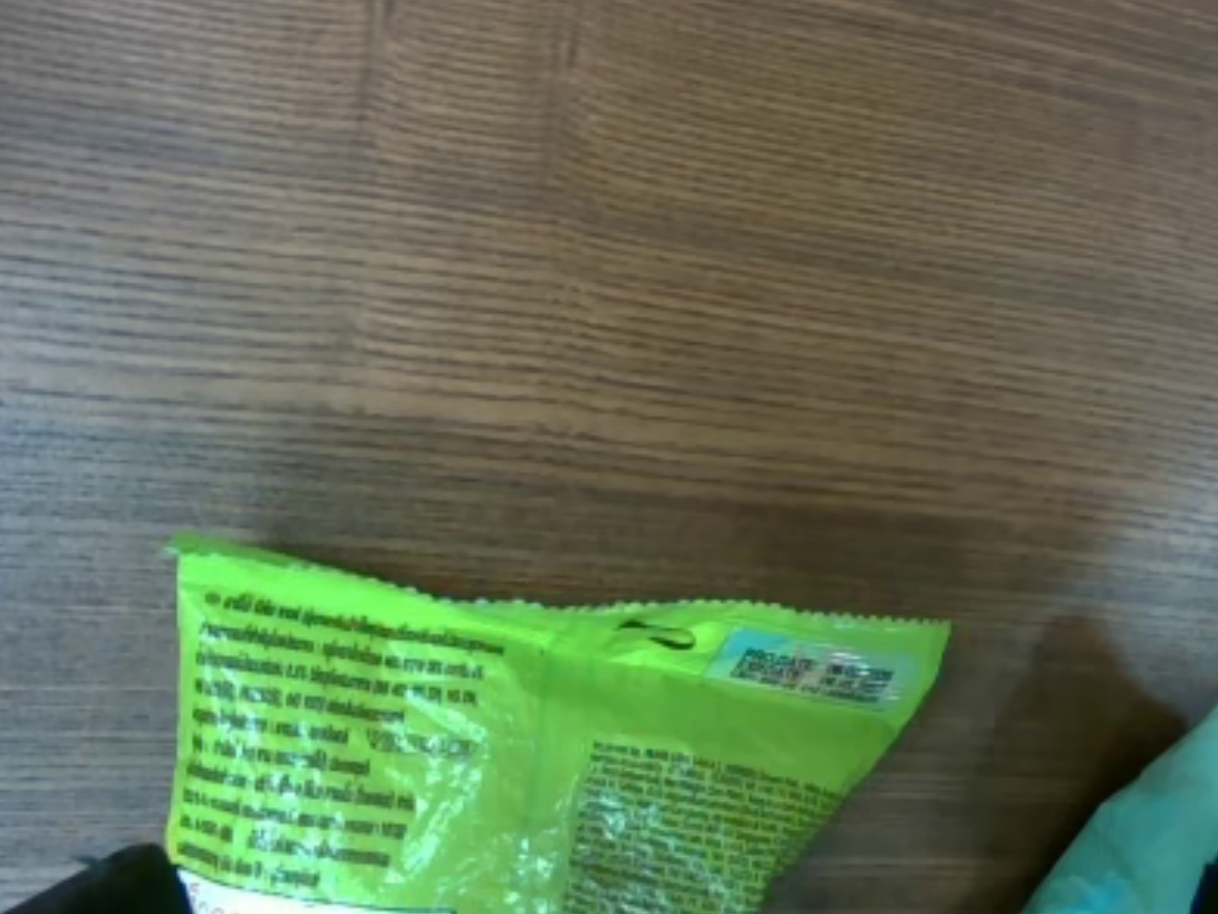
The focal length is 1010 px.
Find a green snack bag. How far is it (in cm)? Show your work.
Position in the image: (504, 791)
Endpoints: (173, 817), (809, 837)
Size in pixels = sqrt((809 - 173)^2 + (837 - 817)^2) = 636 px
True size: about 11.6 cm
Distance from the camera = focal length * true size / size in pixels = 1010 * 11.6 / 636 = 18.4 cm
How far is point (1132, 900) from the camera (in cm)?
22.1
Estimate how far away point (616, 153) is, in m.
0.209
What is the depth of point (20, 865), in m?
0.188
